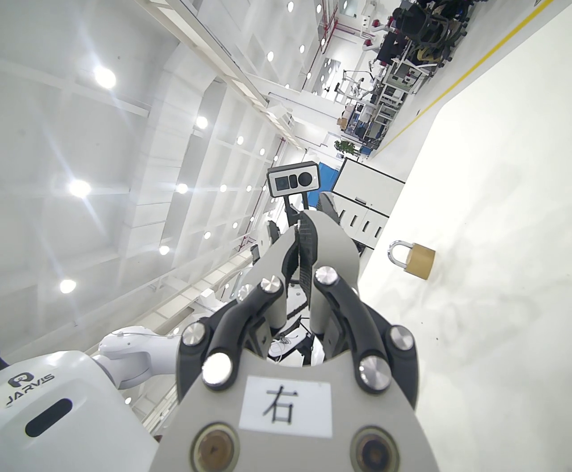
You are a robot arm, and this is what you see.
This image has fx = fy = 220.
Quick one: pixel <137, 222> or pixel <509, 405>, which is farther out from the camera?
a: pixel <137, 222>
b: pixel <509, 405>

a

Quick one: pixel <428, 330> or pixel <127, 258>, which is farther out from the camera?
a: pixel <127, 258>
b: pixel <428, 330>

a

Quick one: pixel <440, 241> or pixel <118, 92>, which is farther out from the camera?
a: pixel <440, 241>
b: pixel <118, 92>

b

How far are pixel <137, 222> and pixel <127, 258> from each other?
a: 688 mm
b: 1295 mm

a

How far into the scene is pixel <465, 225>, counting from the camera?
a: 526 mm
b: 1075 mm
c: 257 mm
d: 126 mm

c

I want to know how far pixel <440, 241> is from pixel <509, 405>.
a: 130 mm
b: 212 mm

b

